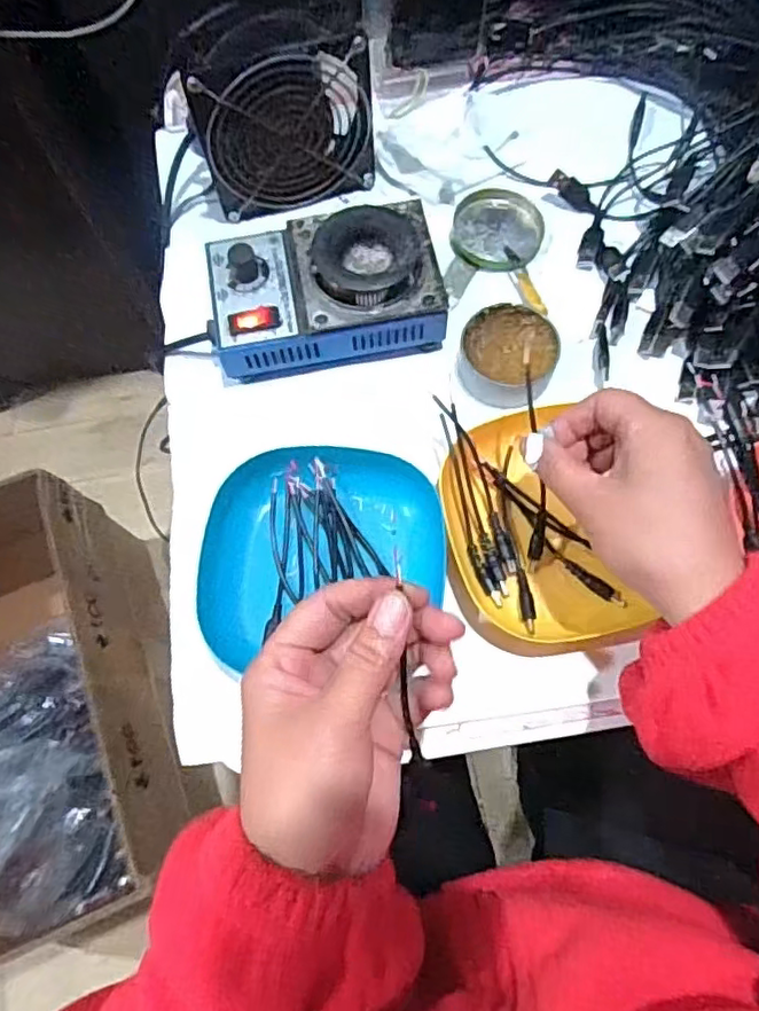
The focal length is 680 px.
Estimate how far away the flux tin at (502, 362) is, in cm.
45.2
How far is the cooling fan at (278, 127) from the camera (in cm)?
47.3
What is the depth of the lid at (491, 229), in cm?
49.8
